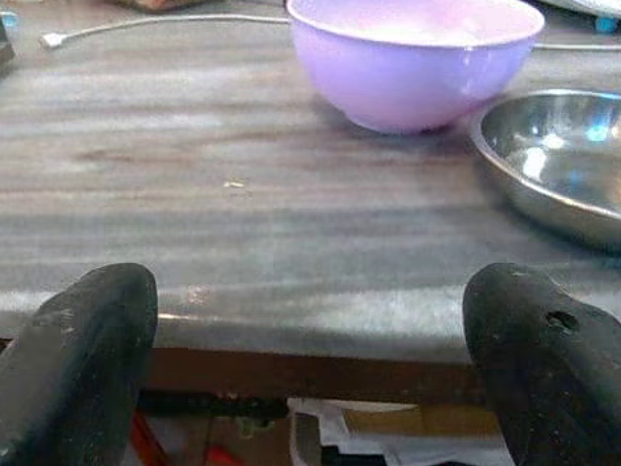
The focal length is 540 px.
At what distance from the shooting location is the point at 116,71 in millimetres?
389

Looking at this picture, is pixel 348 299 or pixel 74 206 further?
pixel 74 206

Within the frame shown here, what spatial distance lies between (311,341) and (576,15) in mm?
522

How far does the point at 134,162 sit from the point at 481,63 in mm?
176

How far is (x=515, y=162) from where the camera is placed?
27.6cm

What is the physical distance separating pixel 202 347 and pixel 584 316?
0.478 ft

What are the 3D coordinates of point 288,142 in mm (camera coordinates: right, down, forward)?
(-12, -50, 303)

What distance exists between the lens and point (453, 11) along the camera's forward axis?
13.87 inches

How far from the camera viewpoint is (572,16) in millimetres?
560

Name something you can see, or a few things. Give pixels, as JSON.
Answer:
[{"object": "lilac bowl", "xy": [414, 45]}]

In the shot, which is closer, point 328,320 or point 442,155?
point 328,320

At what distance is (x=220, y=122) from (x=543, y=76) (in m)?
0.244

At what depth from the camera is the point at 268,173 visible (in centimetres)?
27.5

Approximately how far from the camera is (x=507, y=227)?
0.243 m

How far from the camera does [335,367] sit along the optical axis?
7.89 inches

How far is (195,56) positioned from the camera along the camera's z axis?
0.421m

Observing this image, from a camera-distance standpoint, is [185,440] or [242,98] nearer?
[242,98]

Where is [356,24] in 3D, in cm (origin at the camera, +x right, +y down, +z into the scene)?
(2.9, -13.2, 35.3)
